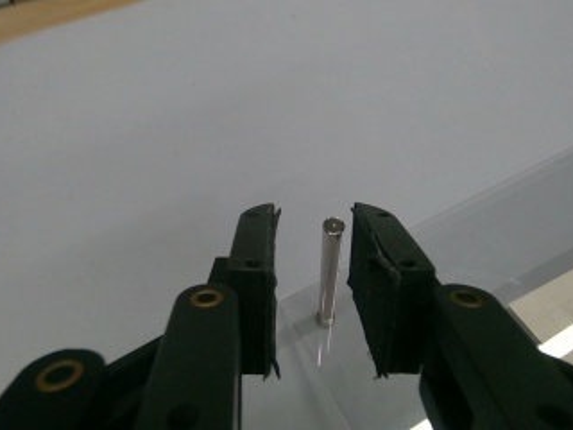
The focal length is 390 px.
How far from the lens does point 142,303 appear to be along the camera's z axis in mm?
161

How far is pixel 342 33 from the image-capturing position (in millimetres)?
242

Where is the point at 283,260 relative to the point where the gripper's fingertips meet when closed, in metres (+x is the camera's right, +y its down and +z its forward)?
(-0.007, 0.013, 0.059)

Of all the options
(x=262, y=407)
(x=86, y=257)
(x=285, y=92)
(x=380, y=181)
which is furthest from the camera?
(x=285, y=92)

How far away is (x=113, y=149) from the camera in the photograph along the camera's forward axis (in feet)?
0.638

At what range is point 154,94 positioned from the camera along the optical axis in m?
0.212

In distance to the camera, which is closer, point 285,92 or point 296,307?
point 296,307

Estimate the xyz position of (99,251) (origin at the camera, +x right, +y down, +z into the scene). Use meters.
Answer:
(-0.083, 0.016, 0.170)

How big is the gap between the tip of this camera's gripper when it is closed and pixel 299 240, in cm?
6.4

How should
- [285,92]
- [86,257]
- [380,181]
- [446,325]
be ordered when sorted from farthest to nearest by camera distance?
1. [285,92]
2. [380,181]
3. [86,257]
4. [446,325]

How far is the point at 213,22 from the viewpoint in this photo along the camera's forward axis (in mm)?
241

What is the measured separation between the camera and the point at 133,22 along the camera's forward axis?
0.778 feet

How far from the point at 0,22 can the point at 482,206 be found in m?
0.305

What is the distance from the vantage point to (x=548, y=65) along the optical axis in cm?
23.8

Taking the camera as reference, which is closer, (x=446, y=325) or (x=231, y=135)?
(x=446, y=325)

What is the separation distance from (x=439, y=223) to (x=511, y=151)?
6.3 centimetres

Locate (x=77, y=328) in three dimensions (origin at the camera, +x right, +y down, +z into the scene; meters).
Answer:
(-0.085, 0.046, 0.154)

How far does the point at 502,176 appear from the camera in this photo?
0.199 metres

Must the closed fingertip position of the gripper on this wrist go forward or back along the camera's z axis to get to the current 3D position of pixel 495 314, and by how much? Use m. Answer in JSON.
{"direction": "back", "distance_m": 0.047}

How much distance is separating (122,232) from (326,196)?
3.80 inches

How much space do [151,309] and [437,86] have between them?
193 millimetres

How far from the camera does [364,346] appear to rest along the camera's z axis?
0.517 ft

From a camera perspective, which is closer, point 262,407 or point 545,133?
point 262,407

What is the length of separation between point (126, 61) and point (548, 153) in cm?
23.8

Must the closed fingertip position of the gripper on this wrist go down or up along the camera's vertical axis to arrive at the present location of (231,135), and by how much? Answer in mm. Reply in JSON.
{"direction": "up", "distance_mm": 49}

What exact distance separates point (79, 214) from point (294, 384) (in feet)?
0.401

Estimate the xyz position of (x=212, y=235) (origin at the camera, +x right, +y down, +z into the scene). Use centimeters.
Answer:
(-3.4, 0.9, 17.6)
